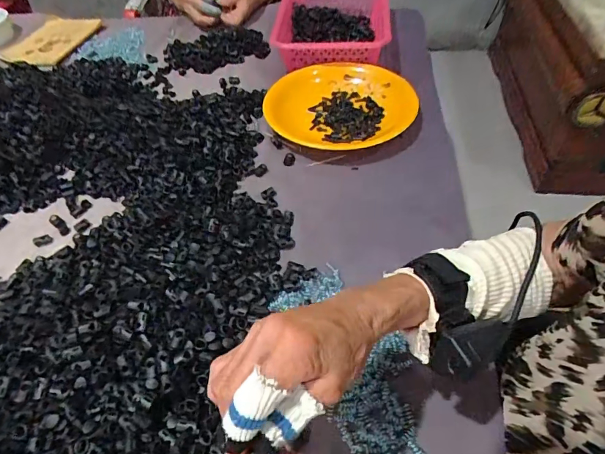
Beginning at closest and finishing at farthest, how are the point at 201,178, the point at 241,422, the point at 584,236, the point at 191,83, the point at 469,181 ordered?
1. the point at 241,422
2. the point at 584,236
3. the point at 201,178
4. the point at 191,83
5. the point at 469,181

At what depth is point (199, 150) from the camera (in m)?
0.607

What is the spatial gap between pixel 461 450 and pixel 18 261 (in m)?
0.558

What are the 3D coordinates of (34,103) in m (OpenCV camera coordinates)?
(-0.436, -0.201, 0.669)

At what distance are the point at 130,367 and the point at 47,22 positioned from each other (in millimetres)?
961

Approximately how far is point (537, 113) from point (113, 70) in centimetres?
111.6

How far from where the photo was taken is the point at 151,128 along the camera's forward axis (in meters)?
0.624

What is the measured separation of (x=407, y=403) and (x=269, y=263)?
8.60 inches

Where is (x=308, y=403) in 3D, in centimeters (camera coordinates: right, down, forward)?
(0.4, 10.3, 23.9)

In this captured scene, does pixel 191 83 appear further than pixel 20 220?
Yes

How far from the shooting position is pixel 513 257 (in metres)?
0.350

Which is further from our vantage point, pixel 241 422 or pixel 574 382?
pixel 574 382

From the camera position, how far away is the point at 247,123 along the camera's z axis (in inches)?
27.46

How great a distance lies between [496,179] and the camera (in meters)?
1.908

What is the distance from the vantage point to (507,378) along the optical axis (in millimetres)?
389

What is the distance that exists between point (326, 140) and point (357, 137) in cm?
5.3

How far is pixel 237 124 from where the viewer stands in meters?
0.685

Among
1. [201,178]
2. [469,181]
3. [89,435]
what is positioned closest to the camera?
[89,435]

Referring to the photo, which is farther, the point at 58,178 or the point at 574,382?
the point at 58,178

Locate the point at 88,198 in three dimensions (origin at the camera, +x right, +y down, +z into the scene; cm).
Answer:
(-31.4, -4.2, 60.0)

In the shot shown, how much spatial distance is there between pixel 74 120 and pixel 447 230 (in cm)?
61.0

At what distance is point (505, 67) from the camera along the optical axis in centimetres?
142.9

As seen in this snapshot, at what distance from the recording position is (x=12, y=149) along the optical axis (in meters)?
0.634
